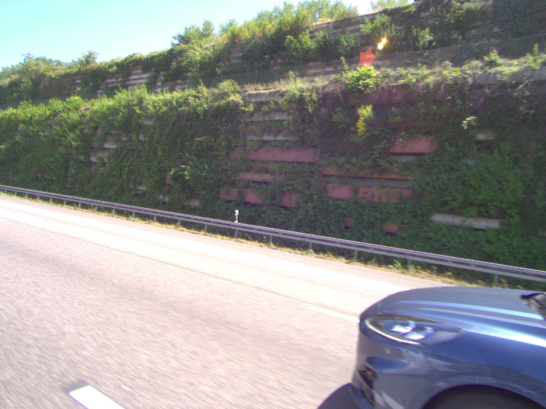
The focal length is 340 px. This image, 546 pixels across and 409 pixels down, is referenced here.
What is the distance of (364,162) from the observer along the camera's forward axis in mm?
16301

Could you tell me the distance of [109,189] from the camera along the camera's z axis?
1057 inches

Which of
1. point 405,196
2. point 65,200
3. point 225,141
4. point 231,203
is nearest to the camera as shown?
point 405,196

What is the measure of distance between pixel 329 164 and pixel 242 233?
5764 mm

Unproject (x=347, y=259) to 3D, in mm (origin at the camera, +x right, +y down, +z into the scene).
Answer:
(3253, 2292, 14511)

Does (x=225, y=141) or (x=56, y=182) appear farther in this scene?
(x=56, y=182)

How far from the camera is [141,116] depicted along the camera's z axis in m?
27.0

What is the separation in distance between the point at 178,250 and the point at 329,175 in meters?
9.85

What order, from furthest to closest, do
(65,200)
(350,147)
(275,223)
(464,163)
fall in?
(65,200) → (275,223) → (350,147) → (464,163)

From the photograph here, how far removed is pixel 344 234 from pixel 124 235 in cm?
964

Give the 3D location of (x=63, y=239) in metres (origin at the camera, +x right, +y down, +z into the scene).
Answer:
(-6.01, 0.96, 9.77)

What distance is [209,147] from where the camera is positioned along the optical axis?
22090mm

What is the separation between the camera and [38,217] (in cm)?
1474

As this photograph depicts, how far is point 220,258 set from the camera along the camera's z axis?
988cm

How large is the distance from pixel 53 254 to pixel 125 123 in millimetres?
22348

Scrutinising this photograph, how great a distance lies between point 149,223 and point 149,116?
1035 cm

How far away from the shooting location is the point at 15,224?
11686 millimetres

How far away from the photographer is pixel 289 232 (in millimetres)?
17150

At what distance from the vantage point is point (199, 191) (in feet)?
68.7

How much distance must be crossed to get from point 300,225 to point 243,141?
22.3 feet

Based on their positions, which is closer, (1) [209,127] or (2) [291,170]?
(2) [291,170]

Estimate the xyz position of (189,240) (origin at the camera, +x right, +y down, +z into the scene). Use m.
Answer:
(-3.35, 1.40, 13.61)

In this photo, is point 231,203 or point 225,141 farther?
point 225,141
